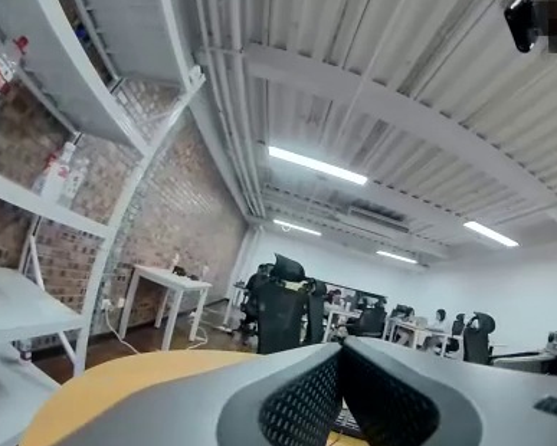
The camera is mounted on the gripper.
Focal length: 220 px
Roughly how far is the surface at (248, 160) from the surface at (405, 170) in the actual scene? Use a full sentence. Measured in 3D, the distance from the surface at (248, 160) to the surface at (405, 170) is 2.23 m.
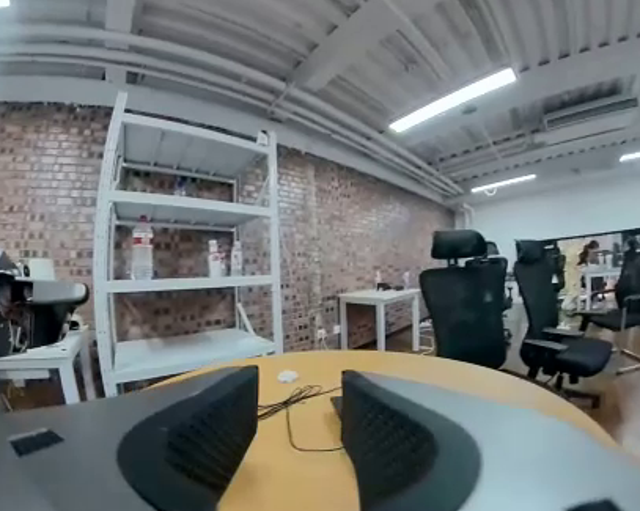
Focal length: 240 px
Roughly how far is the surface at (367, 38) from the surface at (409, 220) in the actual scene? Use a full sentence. Measured in 3D, the distance from the surface at (367, 38) to the surface at (409, 220) is 2.80 m.
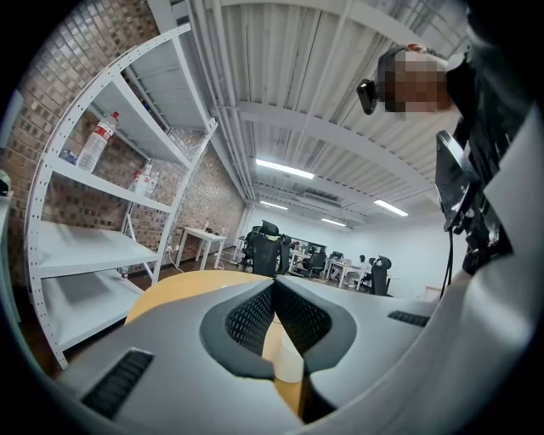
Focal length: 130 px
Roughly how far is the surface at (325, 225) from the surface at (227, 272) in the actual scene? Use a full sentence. Measured in 3D, the distance from the surface at (325, 225) to the surface at (227, 272) is 4.29 m.
